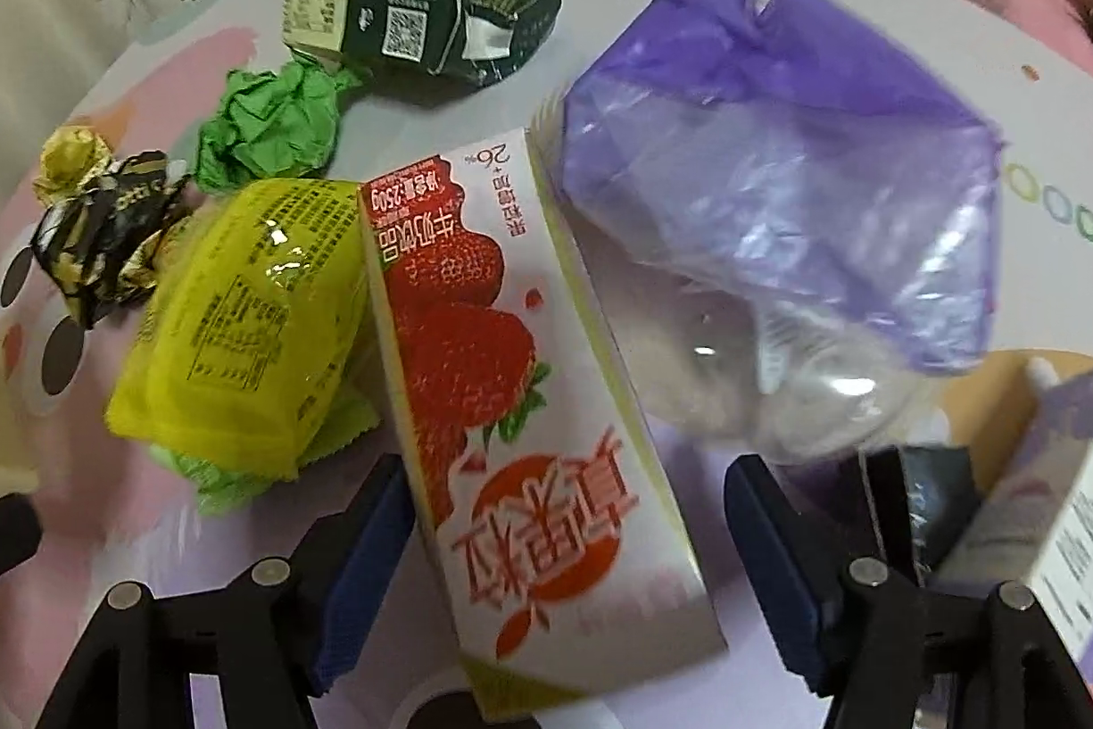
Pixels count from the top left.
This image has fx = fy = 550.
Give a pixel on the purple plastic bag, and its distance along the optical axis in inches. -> (784, 145), 4.4 inches
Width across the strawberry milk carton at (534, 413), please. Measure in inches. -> 1.9
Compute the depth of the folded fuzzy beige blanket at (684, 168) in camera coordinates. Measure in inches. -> not in frame
